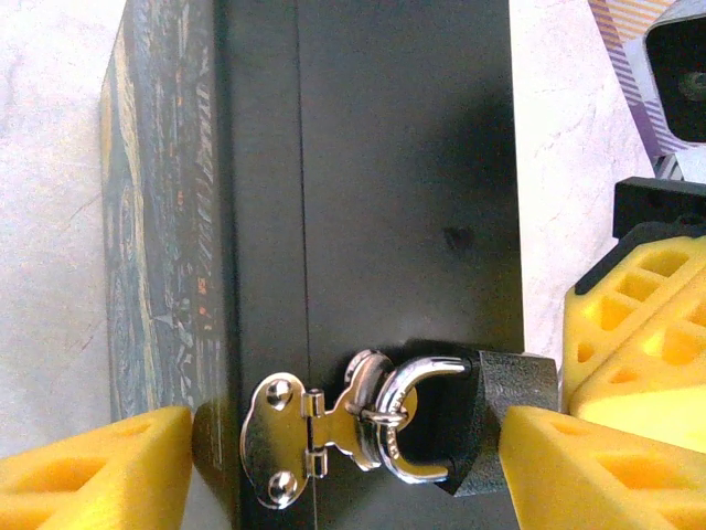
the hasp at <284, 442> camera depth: 77 mm
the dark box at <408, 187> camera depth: 98 mm
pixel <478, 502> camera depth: 107 mm
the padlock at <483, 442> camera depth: 93 mm
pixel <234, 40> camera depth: 80 mm
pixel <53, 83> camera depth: 208 mm
